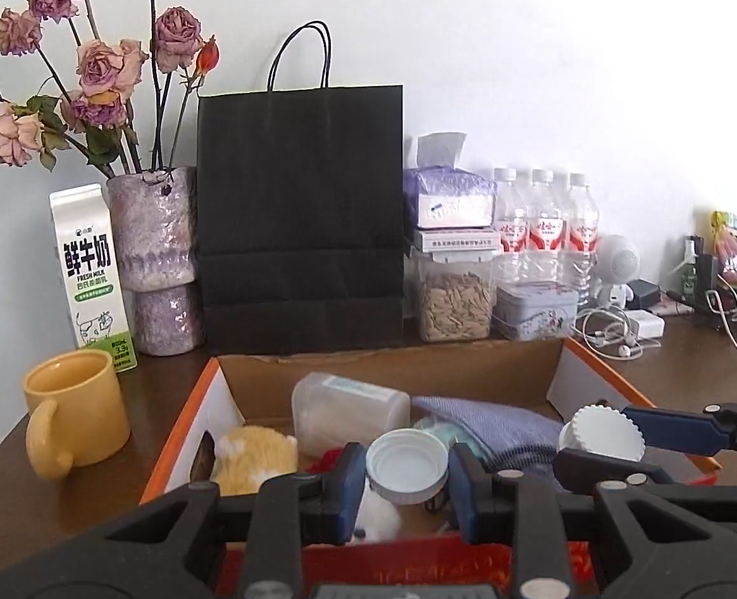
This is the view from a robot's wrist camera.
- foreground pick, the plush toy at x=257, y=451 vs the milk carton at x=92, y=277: The plush toy.
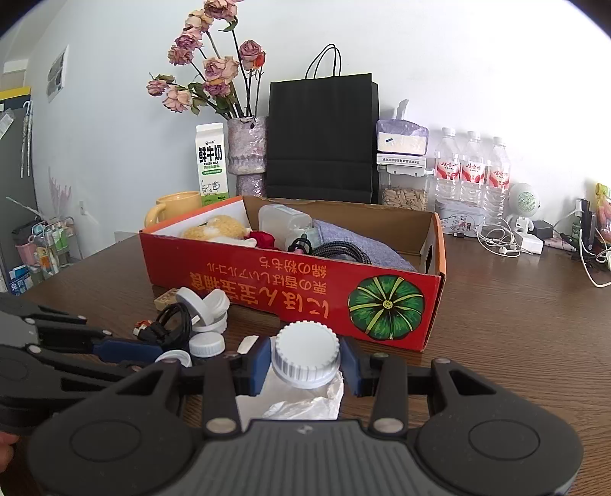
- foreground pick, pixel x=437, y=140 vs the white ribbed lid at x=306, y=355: The white ribbed lid at x=306, y=355.
